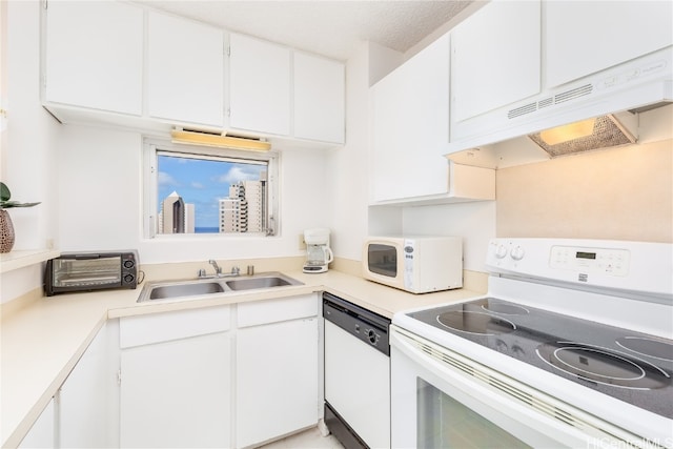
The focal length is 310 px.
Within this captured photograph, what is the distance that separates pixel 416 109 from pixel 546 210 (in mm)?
783

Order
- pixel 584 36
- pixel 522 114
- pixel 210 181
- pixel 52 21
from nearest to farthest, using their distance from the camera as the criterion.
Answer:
1. pixel 584 36
2. pixel 522 114
3. pixel 52 21
4. pixel 210 181

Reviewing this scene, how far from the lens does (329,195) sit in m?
2.54

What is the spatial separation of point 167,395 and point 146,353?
0.78 ft

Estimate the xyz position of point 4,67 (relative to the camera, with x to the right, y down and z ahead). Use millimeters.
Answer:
(-1515, -716, 1400)

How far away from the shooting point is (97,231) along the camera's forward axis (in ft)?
6.14

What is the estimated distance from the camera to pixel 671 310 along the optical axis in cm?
95

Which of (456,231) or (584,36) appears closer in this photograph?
(584,36)

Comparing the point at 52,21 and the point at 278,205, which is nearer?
the point at 52,21

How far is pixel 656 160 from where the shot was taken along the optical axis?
1.05 m

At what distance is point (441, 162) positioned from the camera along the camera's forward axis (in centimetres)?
147

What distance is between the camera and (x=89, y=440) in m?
1.13

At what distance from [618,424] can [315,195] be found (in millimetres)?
2189

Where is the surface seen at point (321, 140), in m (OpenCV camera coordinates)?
(-0.11, -0.61, 2.22)

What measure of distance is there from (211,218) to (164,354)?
1.08m

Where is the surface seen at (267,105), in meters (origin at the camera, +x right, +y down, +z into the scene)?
(-0.45, -0.78, 2.02)

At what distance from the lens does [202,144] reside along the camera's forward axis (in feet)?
6.49

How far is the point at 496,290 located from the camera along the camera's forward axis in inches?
57.2

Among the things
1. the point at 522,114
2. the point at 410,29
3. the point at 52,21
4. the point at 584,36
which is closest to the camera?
the point at 584,36

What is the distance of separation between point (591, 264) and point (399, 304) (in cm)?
73

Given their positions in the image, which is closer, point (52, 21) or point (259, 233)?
point (52, 21)

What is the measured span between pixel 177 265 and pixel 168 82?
3.70ft

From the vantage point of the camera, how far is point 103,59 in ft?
5.20
